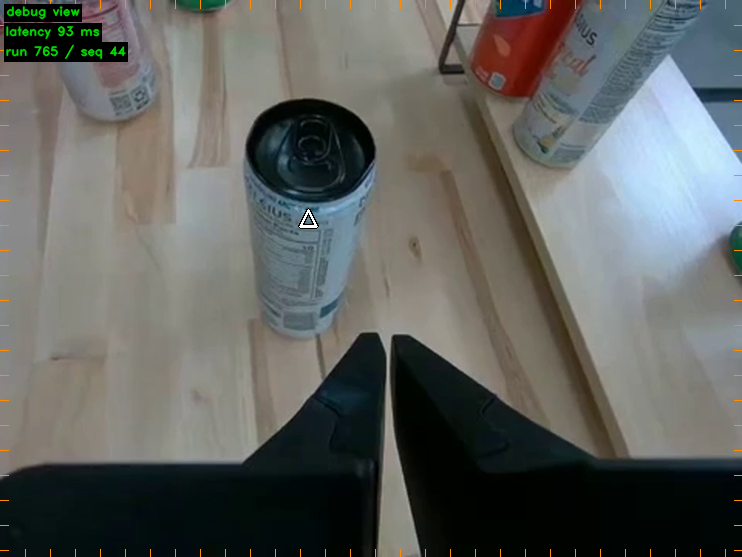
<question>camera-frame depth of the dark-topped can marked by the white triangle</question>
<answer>8.2 inches.</answer>
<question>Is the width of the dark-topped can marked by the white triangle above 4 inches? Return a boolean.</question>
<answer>False</answer>
